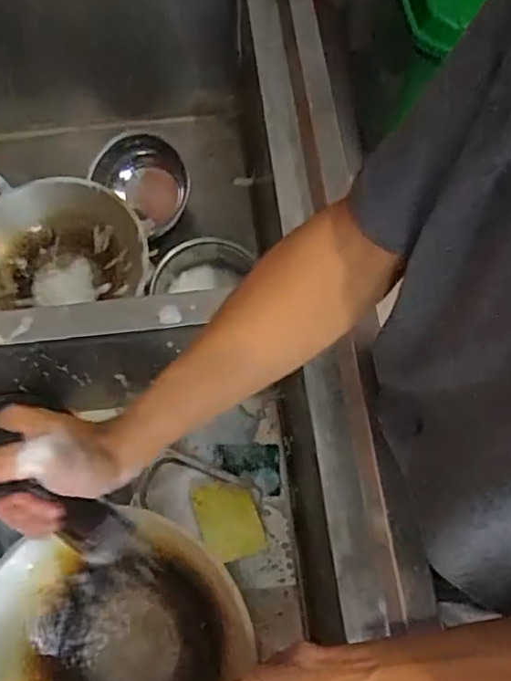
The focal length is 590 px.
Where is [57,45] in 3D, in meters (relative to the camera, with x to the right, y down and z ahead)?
(-0.317, -0.469, 0.940)

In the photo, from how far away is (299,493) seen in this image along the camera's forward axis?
2.749ft

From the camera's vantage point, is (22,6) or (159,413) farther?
(22,6)

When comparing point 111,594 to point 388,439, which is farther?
point 111,594

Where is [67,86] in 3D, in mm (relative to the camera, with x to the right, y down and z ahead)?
(-329, -438, 1020)

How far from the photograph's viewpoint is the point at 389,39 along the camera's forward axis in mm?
1436

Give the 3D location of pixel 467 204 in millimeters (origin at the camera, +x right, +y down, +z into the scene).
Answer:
(110, -71, 314)

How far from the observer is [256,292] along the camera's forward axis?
419mm

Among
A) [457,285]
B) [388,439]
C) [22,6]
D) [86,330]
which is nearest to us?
[457,285]

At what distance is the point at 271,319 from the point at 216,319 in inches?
1.53

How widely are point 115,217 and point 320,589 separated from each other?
2.080ft

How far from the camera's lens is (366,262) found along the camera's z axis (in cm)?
41.6

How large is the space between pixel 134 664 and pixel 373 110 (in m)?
1.318

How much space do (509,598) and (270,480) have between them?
18.28 inches

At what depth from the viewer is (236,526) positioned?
0.830m

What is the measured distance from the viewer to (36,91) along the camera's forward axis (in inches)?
40.04

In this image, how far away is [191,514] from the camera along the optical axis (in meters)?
0.823

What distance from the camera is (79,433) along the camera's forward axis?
0.380 meters

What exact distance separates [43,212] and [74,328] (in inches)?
16.67

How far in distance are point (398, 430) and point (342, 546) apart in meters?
0.137

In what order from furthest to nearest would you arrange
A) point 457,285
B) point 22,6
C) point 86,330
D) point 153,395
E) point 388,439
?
1. point 22,6
2. point 86,330
3. point 388,439
4. point 153,395
5. point 457,285

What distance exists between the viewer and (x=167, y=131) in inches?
42.41

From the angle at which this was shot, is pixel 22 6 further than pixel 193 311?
Yes
